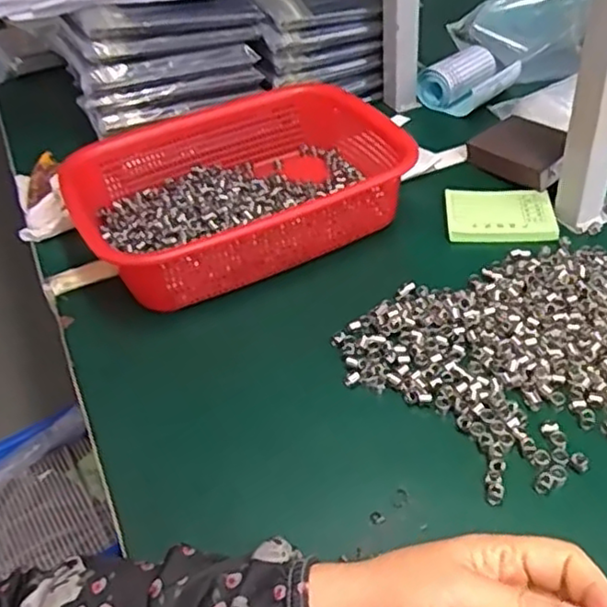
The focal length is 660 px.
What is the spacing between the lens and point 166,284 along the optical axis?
52.3cm

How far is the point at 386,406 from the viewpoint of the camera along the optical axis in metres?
0.458

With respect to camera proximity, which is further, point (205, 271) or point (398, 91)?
point (398, 91)

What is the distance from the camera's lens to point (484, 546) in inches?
11.90

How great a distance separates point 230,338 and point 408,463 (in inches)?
6.87

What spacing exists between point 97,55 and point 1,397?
5.194ft

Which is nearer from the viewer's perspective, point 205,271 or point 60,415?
point 205,271

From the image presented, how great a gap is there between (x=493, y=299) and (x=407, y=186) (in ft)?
0.660

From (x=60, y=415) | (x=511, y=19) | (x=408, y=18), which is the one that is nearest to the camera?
(x=408, y=18)

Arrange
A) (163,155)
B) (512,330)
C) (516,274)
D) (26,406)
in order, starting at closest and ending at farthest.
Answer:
(512,330) → (516,274) → (163,155) → (26,406)

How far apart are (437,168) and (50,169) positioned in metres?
0.401

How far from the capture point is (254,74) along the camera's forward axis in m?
0.745

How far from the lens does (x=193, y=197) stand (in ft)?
2.033

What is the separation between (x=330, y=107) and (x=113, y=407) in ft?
1.285

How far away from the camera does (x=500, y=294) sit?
1.688 ft

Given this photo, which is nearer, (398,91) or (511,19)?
(398,91)

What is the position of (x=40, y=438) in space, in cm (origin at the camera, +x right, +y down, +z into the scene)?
(-45.2, 23.1, 118.5)

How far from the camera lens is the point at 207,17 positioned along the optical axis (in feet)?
2.328

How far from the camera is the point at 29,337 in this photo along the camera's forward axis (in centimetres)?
205.2

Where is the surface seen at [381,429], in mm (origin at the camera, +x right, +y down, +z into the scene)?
(53, 84, 445)

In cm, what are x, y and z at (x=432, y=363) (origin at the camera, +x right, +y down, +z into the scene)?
(9.4, 4.3, 47.5)

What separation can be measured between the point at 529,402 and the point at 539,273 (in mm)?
133

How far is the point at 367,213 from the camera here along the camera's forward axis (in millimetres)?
574
